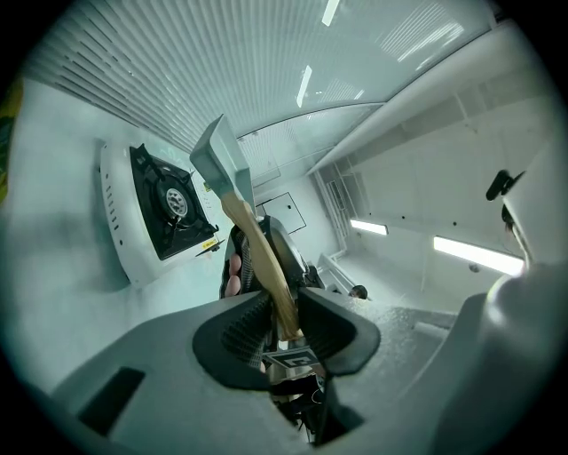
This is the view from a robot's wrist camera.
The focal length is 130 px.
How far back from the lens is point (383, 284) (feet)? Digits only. 8.3
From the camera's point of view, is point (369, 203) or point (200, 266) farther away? point (369, 203)
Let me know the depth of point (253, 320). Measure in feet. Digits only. 0.3
